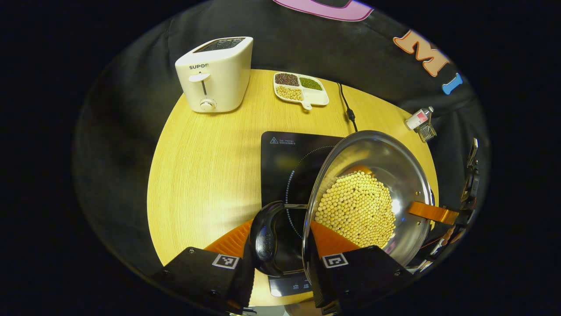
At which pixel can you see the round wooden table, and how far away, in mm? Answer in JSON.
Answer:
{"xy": [197, 175], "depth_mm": 184}

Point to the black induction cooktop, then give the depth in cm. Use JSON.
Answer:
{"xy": [280, 162], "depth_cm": 20.2}

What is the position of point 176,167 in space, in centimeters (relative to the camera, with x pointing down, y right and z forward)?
(1.1, -17.0, 18.2)

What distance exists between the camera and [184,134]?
0.21 meters

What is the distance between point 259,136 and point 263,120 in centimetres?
3.9

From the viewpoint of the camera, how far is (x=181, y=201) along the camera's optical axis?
0.16 metres

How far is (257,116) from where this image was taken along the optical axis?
0.802ft

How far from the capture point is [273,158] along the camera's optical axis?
0.669 ft

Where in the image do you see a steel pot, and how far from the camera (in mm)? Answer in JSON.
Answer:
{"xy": [385, 158], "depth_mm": 167}

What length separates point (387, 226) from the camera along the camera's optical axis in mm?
160

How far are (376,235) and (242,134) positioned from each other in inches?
11.64

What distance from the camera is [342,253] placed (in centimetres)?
6.2

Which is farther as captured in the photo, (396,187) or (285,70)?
(285,70)

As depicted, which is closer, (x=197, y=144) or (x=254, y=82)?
(x=197, y=144)

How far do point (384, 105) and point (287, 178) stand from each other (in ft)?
1.52

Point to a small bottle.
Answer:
(418, 118)

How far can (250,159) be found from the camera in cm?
20.8

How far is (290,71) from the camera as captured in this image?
1.131 feet

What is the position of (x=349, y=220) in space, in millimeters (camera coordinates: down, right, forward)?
(91, 94, 159)

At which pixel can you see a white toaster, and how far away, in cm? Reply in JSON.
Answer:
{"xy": [216, 73], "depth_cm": 13.4}

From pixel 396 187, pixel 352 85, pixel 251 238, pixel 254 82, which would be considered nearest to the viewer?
pixel 251 238

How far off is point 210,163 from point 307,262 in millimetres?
193
